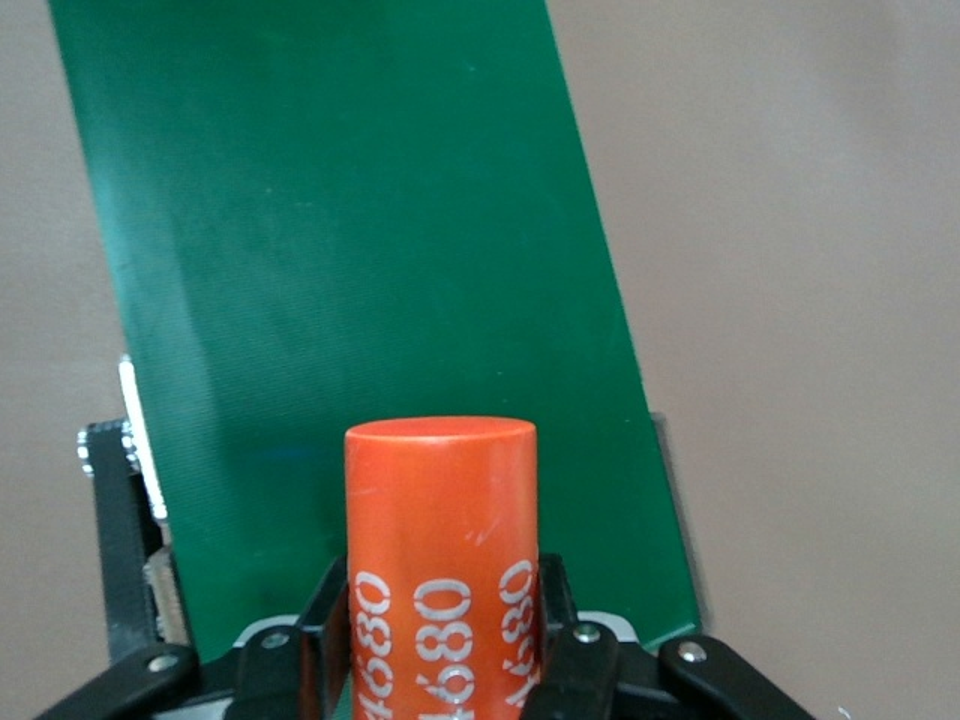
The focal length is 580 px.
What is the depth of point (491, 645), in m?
0.125
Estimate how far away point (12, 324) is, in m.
0.212
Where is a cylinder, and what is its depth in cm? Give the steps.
Pixel: (441, 488)
Edge pixels: (348, 570), (536, 567)
Span in the image = sqrt((536 - 348)^2 + (570 - 567)^2) = 188 px
Real span: about 4.2 cm
Depth = focal length * real span / span in the image = 580 * 4.2 / 188 = 13.0 cm
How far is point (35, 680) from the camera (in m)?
0.204
